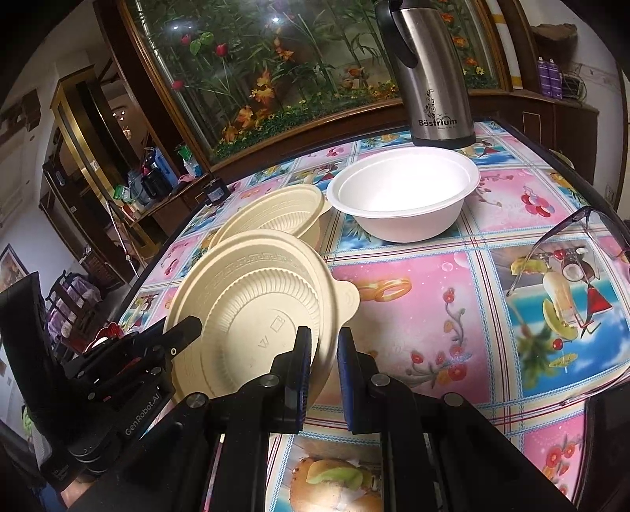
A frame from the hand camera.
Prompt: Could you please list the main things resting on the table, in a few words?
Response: Bowls, a metal flask and glasses

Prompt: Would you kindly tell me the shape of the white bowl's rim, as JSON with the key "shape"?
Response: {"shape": "round"}

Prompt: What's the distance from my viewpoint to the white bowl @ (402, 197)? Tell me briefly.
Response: The camera is separated from the white bowl @ (402, 197) by 264 mm.

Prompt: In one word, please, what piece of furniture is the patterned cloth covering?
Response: Table

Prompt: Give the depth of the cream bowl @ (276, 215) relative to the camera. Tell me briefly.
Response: The cream bowl @ (276, 215) is at a depth of 321 mm.

